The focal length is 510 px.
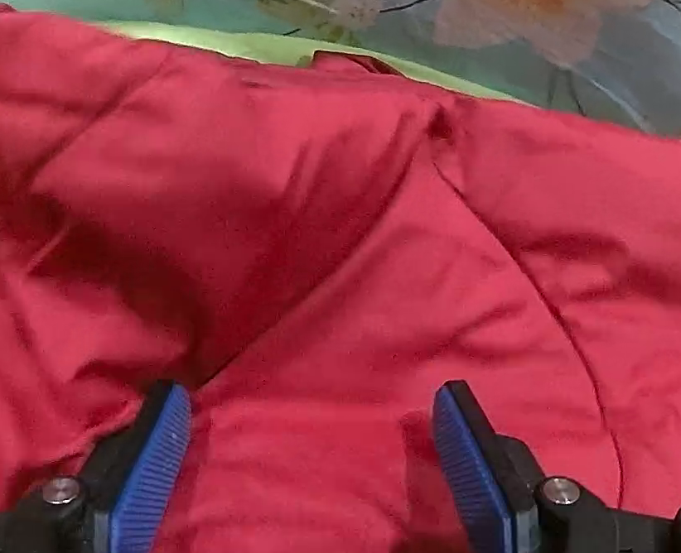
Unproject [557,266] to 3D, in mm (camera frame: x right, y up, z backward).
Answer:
(67, 3, -148)

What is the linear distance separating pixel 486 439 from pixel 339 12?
17.4cm

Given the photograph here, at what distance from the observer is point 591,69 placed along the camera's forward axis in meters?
0.223

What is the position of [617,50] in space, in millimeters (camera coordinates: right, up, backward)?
(141, 111, -211)

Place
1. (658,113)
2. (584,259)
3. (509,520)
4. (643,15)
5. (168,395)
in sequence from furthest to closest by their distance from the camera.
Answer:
(658,113)
(643,15)
(584,259)
(168,395)
(509,520)

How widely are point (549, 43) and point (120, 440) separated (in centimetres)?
23.5

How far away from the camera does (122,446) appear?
0.084 meters

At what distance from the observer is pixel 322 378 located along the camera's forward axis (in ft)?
0.410

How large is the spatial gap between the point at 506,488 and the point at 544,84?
0.216 m

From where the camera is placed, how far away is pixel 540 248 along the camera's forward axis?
0.147m

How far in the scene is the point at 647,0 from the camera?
18.1 cm

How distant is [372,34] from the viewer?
0.203m

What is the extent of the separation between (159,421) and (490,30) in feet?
0.675

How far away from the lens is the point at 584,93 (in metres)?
0.237

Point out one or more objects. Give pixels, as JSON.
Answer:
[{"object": "red puffer jacket", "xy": [336, 295]}]

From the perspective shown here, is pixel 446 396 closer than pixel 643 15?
Yes

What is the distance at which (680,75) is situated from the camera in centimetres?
22.0

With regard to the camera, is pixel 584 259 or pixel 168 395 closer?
pixel 168 395
